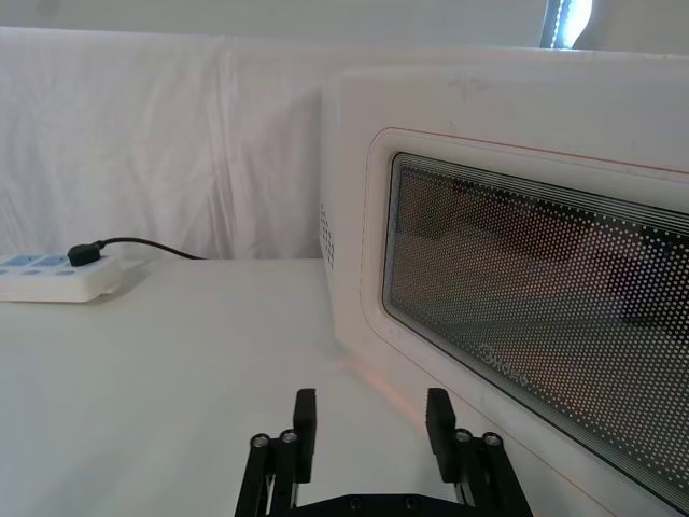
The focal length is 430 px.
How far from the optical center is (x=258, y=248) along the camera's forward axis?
0.69 m

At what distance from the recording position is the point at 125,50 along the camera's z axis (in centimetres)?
57.2

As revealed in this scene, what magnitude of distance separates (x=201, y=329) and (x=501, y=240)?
0.32 meters

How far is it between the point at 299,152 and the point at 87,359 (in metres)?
0.40

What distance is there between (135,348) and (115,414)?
94 millimetres

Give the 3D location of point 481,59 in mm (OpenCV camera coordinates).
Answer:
(196, -293, 623)

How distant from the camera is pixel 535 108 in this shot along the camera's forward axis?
0.20 m

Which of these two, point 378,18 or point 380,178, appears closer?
point 380,178

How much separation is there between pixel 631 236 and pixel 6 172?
0.76m

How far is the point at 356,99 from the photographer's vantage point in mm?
308

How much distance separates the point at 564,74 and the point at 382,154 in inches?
5.43

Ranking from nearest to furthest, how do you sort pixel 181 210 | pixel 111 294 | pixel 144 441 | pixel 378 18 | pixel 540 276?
1. pixel 540 276
2. pixel 144 441
3. pixel 111 294
4. pixel 181 210
5. pixel 378 18

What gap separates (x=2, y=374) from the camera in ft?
1.18

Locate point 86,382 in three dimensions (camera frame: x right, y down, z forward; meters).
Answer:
(-0.218, 0.104, 0.353)

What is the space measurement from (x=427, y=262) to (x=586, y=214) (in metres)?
0.11

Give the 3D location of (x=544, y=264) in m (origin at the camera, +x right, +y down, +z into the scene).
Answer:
(0.099, 0.003, 0.215)

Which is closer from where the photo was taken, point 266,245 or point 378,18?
point 266,245

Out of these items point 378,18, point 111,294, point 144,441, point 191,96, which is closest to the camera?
point 144,441

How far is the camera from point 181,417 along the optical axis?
12.51 inches

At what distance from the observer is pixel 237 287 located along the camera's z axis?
53.7 cm

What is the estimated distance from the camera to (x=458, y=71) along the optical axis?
23.4 centimetres

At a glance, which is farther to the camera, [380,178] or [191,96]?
[191,96]

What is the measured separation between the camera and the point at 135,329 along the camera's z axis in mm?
435
